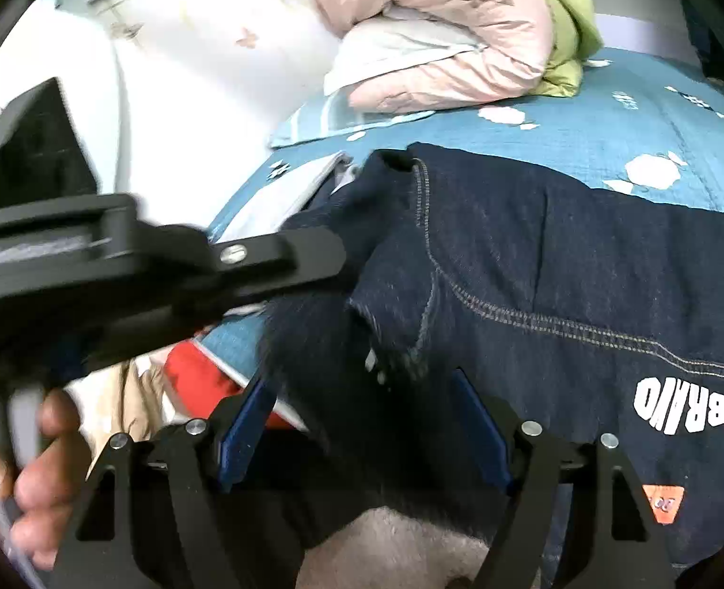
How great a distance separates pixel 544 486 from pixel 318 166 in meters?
0.40

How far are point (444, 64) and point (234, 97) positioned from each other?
562 mm

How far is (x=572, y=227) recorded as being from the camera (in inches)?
6.19

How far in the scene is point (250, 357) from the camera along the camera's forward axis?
1.005 feet

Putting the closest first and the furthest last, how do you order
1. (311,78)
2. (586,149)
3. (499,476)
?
(499,476) → (586,149) → (311,78)

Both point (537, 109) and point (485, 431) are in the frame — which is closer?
point (485, 431)

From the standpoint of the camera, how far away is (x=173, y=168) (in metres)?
0.55

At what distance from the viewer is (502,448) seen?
65 mm

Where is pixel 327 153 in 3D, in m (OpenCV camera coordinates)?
(-0.074, -0.304, 0.576)

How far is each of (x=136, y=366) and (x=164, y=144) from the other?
0.50 meters

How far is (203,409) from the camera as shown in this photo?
16.58 inches

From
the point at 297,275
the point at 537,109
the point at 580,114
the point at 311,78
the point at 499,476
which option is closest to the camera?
the point at 499,476

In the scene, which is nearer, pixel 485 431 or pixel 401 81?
pixel 485 431

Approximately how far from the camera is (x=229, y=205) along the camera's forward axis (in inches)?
25.11

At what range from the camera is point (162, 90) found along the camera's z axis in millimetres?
456

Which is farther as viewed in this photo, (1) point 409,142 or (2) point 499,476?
(1) point 409,142

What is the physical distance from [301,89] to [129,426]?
39.00 inches

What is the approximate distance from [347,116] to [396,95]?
0.514 ft

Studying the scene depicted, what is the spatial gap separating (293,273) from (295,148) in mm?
736

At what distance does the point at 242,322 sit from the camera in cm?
34.1

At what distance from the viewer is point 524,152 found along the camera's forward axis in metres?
0.30

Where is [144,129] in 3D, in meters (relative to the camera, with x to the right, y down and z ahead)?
(-0.508, -0.387, 0.458)

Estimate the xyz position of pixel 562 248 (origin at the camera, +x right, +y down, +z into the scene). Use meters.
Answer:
(0.130, -0.030, 0.156)
